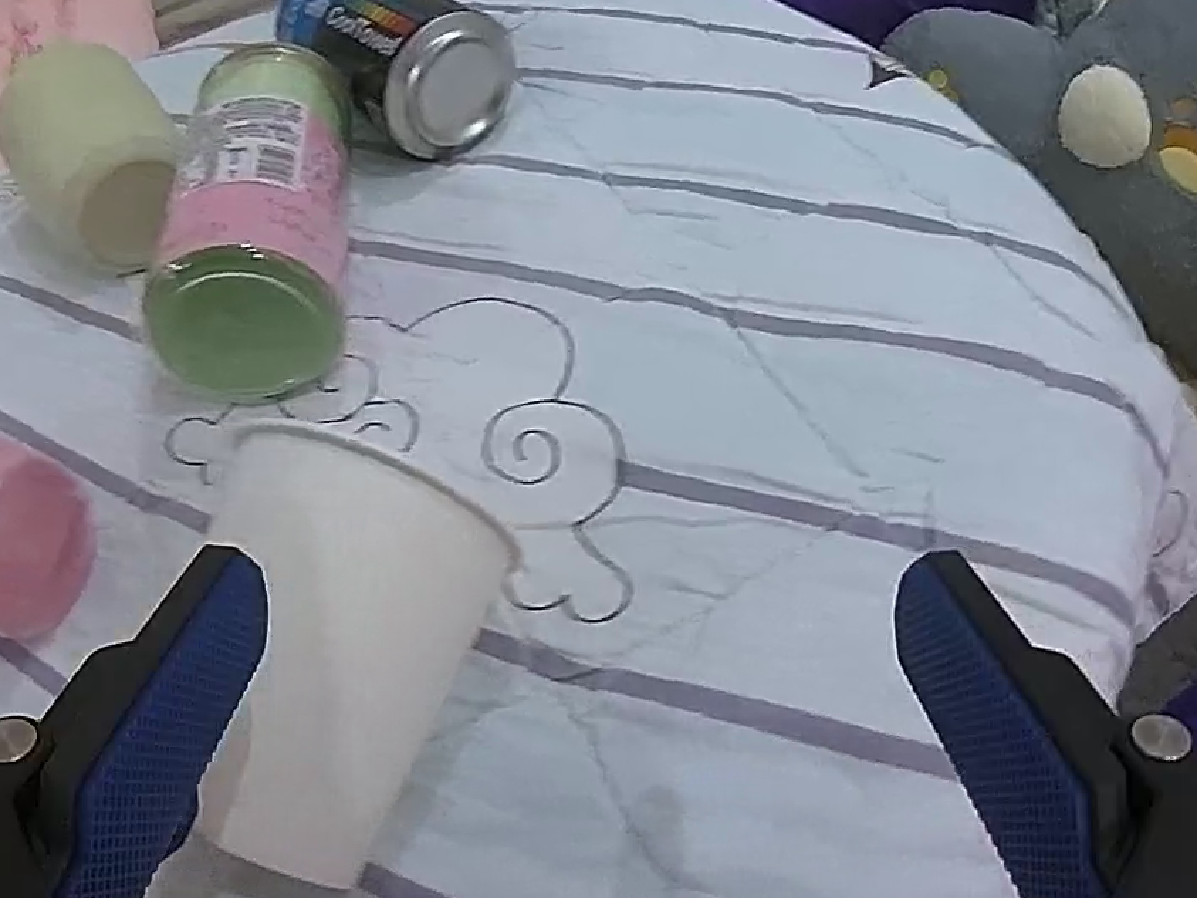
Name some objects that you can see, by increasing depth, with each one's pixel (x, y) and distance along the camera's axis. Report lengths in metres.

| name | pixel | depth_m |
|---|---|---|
| white paper cup | [381, 577] | 0.165 |
| pink and green can | [242, 297] | 0.248 |

